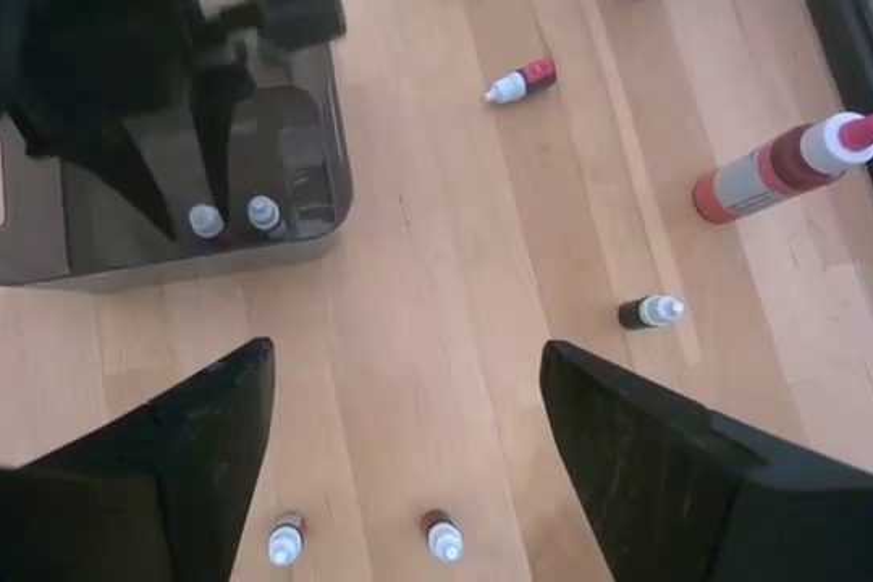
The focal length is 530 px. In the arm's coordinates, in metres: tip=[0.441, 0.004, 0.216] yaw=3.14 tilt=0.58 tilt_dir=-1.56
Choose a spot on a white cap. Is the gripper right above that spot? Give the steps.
White cap: at (445, 535)
Spot straight below the gripper: (381, 398)
Gap right in the picture ~ 0.033 m
Gap up in the picture ~ -0.073 m
Picture right, in the arm's axes = (cos(yaw), sin(yaw)) = (cos(3.14), sin(3.14)) = (-1.000, 0.002)
Picture up, in the arm's axes = (-sin(yaw), cos(yaw)) = (-0.002, -1.000)
Move = gap right * picture right + gap up * picture up = 0.033 * (-1.000, 0.002) + (-0.073) * (-0.002, -1.000) = (-0.033, 0.073) m
Target = tip + move = (0.441, 0.004) + (-0.033, 0.073) = (0.408, 0.077) m
Length of the move = sqrt((-0.033)**2 + 0.073**2) = 0.080 m
Lined up (within 0.02 m)? 0.080 >= 0.02, so no
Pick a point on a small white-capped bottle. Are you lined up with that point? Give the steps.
Small white-capped bottle: at (657, 309)
Spot straight below the gripper: (381, 398)
Gap right in the picture ~ 0.159 m
Gap up in the picture ~ 0.049 m
Picture right, in the arm's axes = (cos(yaw), sin(yaw)) = (cos(3.14), sin(3.14)) = (-1.000, 0.002)
Picture up, in the arm's axes = (-sin(yaw), cos(yaw)) = (-0.002, -1.000)
Move = gap right * picture right + gap up * picture up = 0.159 * (-1.000, 0.002) + 0.049 * (-0.002, -1.000) = (-0.159, -0.049) m
Target = tip + move = (0.441, 0.004) + (-0.159, -0.049) = (0.282, -0.045) m
Length of the move = sqrt((-0.159)**2 + (-0.049)**2) = 0.166 m
Lined up (within 0.02 m)? 0.166 >= 0.02, so no
